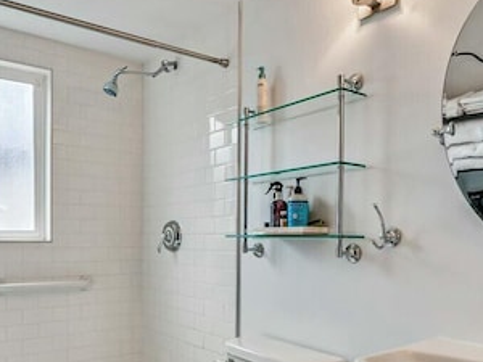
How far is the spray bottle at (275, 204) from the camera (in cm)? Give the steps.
Edges: (275, 180), (278, 227)
Real span ≈ 18.3 cm
Span in the image = √((278 - 275)² + (227 - 180)²) = 47 px
Focal length ≈ 460 px
Depth = focal length · real span / span in the image = 460 · 18.3 / 47 = 179.1 cm
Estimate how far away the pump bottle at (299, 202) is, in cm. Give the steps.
Edges: (298, 178), (298, 227)
Real span ≈ 18.3 cm
Span in the image = 227 - 178 = 49 px
Depth = focal length · real span / span in the image = 460 · 18.3 / 49 = 171.8 cm
